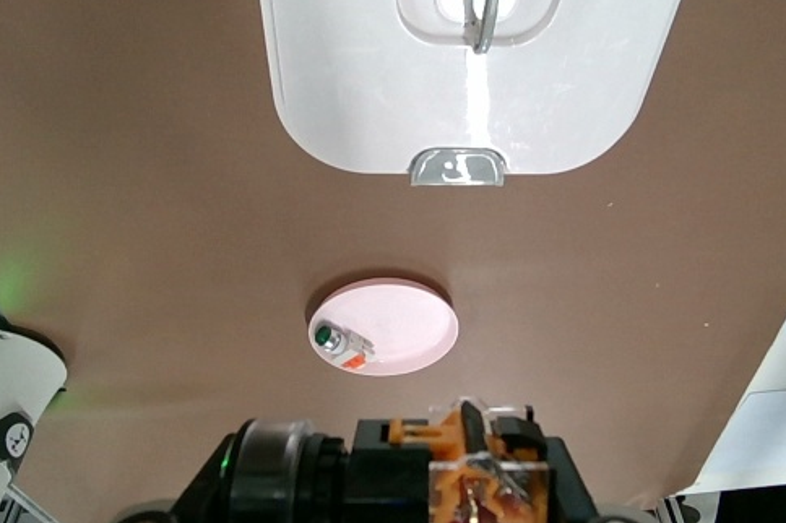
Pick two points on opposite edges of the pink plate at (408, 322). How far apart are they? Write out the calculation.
Actual size ≈ 18.2 cm
Edge pixels: (309, 327), (457, 327)
Size in the image = 457 - 309 = 148 px
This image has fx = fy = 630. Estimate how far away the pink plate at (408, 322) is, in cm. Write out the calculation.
Depth = focal length · actual size / size in the image = 630 · 18.2 / 148 = 77.5 cm
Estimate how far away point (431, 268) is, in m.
0.730
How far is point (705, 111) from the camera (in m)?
0.603
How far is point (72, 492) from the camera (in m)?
1.057
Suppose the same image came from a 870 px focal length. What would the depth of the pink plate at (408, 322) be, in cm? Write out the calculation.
Depth = focal length · actual size / size in the image = 870 · 18.2 / 148 = 107.0 cm
